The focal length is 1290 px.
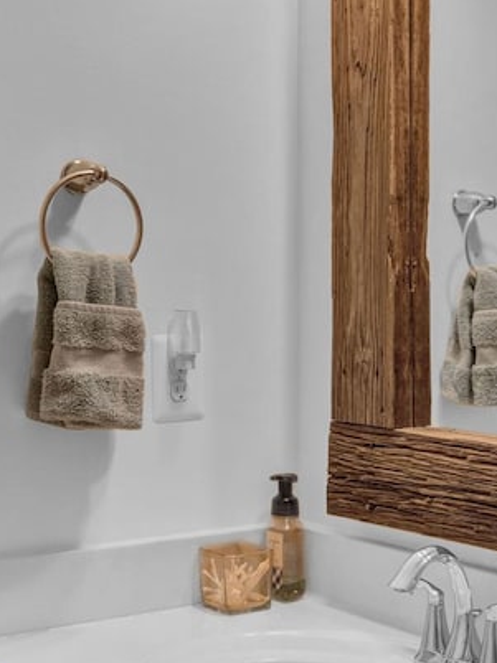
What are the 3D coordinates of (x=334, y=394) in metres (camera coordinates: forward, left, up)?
(1.97, -0.13, -0.10)

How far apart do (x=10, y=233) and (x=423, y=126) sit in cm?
61

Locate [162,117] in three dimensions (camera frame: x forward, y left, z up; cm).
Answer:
(196, 13, 33)

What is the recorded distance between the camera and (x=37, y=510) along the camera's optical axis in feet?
6.17

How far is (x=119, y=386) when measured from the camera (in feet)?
5.93

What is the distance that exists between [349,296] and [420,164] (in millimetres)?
231

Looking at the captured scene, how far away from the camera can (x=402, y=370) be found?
6.09 feet

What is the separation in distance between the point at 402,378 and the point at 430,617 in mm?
339

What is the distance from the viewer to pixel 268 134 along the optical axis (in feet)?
6.81

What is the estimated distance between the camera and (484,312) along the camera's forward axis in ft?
5.72

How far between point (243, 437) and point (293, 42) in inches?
25.6

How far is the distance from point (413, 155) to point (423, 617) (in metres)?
0.65

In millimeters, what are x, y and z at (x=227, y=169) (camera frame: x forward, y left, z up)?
(2034, 34, 259)

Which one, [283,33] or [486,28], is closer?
[486,28]

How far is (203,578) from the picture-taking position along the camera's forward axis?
198 cm

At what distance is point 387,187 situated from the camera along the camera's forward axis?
1856 millimetres

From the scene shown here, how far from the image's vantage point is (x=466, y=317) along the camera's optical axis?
1.78 m

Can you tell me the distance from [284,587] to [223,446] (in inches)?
9.2

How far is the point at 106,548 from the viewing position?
1931 millimetres
